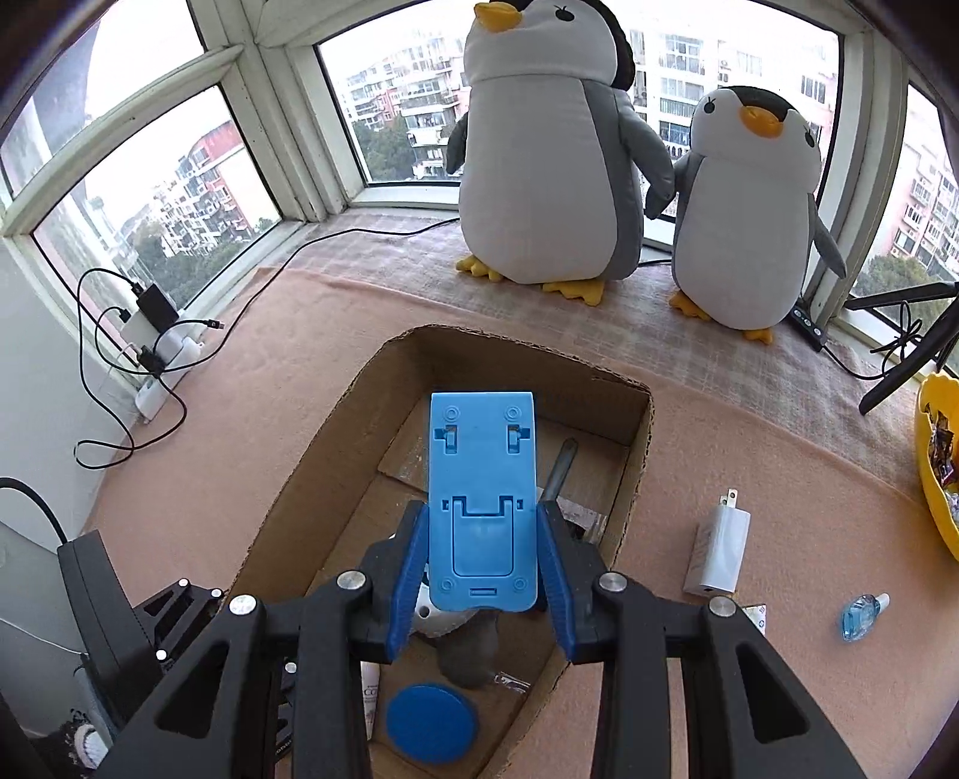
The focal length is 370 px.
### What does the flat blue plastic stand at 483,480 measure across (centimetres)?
The width of the flat blue plastic stand at 483,480 is 3.5 centimetres.

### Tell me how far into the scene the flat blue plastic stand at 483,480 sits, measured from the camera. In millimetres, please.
The depth of the flat blue plastic stand at 483,480 is 115 millimetres.

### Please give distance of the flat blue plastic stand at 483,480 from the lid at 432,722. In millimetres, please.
The 3D distance between the flat blue plastic stand at 483,480 and the lid at 432,722 comes to 146 millimetres.

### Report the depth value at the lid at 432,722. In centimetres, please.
The camera is separated from the lid at 432,722 by 14.3 centimetres.

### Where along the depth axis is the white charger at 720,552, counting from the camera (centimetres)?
Looking through the camera, the white charger at 720,552 is about 15.6 centimetres away.

